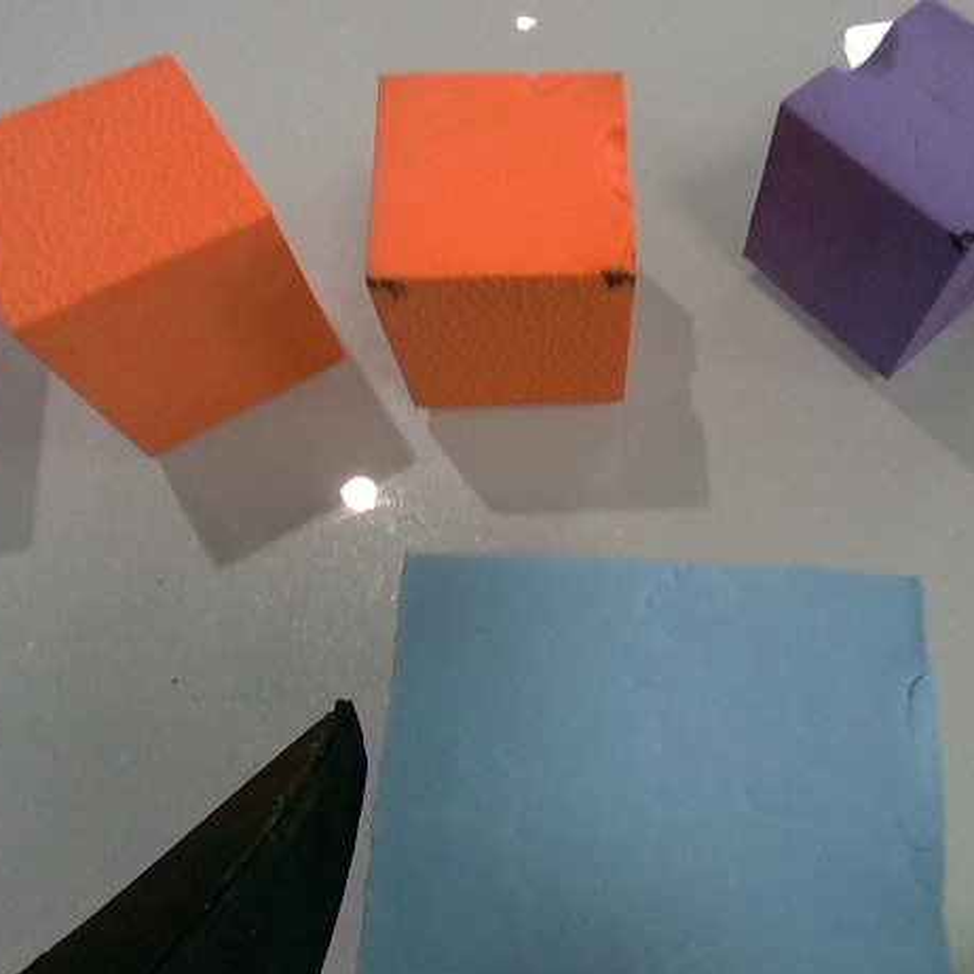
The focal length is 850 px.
Q1. Tell me the sideways distance I'd have to cover to line up with the purple block at pixel (918,167). Roughly is fine. Answer in a sentence.
A1. The sideways correction needed to align the end effector with the purple block at pixel (918,167) is 6 centimeters right.

Q2. How far up or down in the gripper frame must the TCP shift to be aligned with the purple block at pixel (918,167)? Roughly is fine. Answer in a sentence.
A2. In the eye-in-hand camera, the up/down gap between the gripper's aim and the purple block at pixel (918,167) is 4 centimeters up.

Q3. Forward distance along the tool axis, fingertips to the purple block at pixel (918,167)? Roughly is fine. Answer in a sentence.
A3. For the fingertips to be even with the purple block at pixel (918,167), the arm must advance 14 centimeters.

